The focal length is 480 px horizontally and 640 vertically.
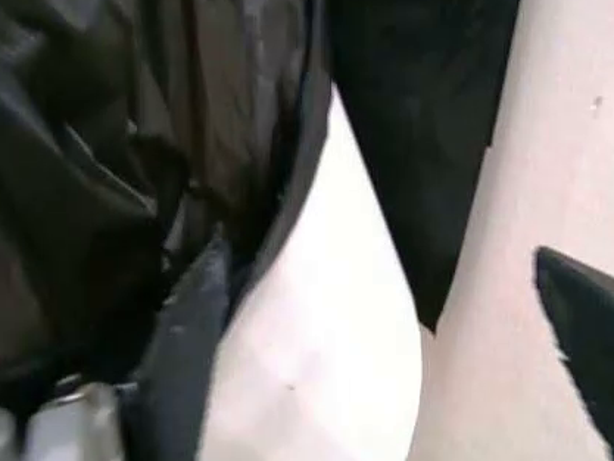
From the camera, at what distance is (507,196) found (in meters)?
0.336

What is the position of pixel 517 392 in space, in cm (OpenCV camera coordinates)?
(16.3, 9.4, 36.1)

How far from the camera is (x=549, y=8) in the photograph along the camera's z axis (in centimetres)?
29.9

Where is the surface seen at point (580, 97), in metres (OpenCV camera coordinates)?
(0.172, -0.062, 0.298)

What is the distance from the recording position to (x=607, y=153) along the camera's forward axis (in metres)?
0.297

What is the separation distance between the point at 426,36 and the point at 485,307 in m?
0.157

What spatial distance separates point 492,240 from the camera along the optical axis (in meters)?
0.348

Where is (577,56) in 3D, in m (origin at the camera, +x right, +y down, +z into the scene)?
(0.168, -0.081, 0.295)

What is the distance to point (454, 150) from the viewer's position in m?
0.320

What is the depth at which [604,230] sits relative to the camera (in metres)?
0.307

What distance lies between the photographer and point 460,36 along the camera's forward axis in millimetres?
302

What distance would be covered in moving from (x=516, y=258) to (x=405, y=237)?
80 mm

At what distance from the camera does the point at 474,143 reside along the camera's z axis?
31.2 cm

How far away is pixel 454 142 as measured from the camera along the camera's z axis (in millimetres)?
319
